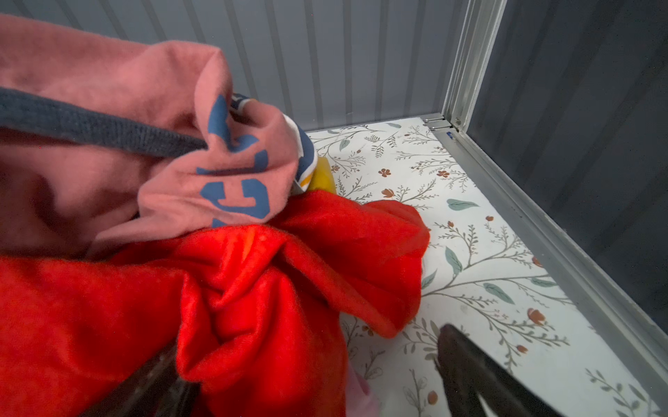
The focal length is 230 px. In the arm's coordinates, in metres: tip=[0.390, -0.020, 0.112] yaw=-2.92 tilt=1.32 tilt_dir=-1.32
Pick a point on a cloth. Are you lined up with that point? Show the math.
Cloth: at (126, 93)
Where the gripper would land if lowered vertically: (333, 399)
Error right in the image: about -0.063 m
Error up in the image: about 0.051 m
Image right, in the arm's axes = (cos(yaw), sin(yaw)) = (cos(-2.92), sin(-2.92)) = (-0.976, -0.220)
Image up, in the arm's axes = (-sin(yaw), cos(yaw)) = (0.220, -0.976)
Move = error right * image right + error up * image up = -0.063 * (-0.976, -0.220) + 0.051 * (0.220, -0.976) = (0.073, -0.036) m
Target = tip + move = (0.390, -0.020) + (0.073, -0.036) = (0.463, -0.056) m
Length of the move = sqrt(0.073^2 + (-0.036)^2) = 0.081 m
Lined up (within 0.02 m)? 0.081 >= 0.02, so no
